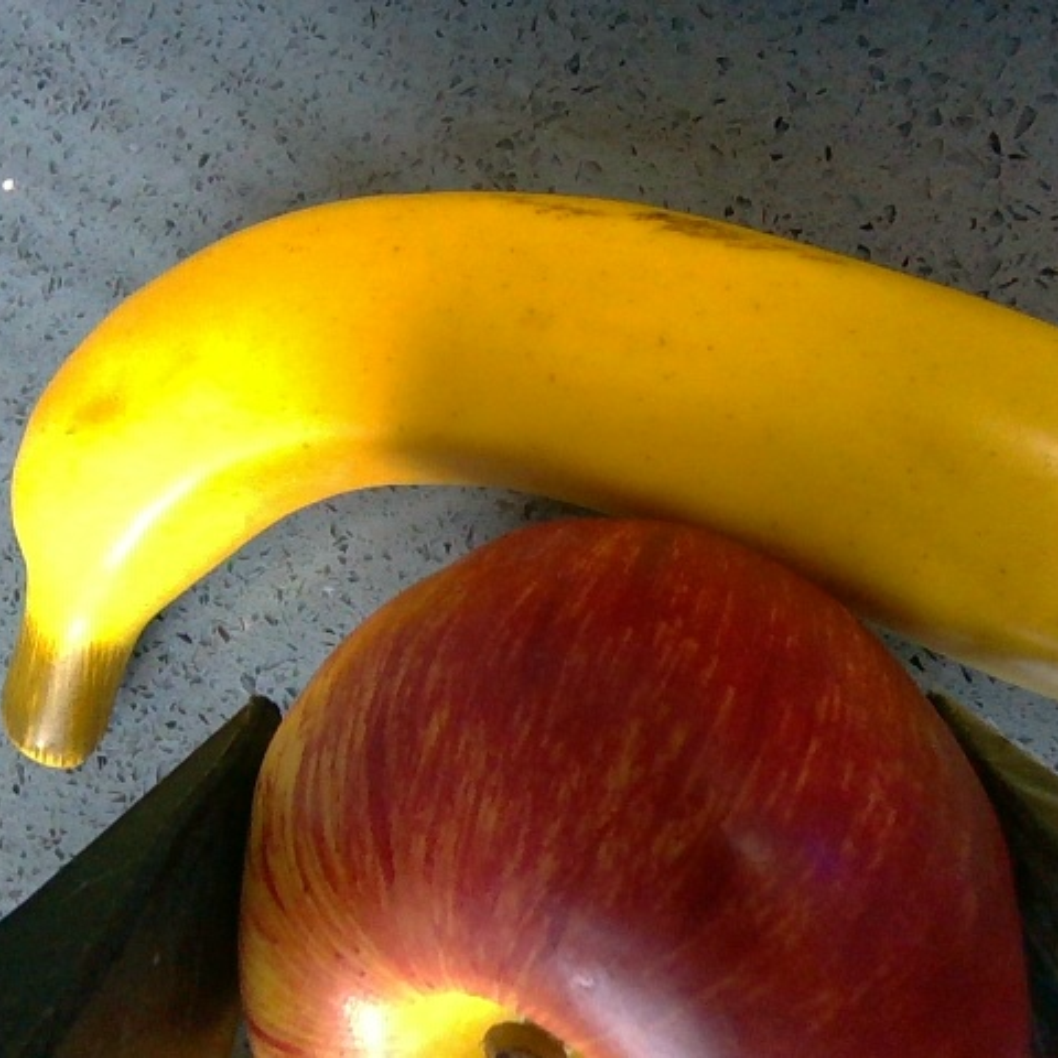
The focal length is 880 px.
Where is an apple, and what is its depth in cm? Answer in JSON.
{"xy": [635, 818], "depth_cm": 6.2}
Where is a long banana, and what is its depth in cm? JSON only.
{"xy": [691, 422], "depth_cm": 10.1}
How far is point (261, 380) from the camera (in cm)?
11.8
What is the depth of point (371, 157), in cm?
15.8
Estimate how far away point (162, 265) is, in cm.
17.5
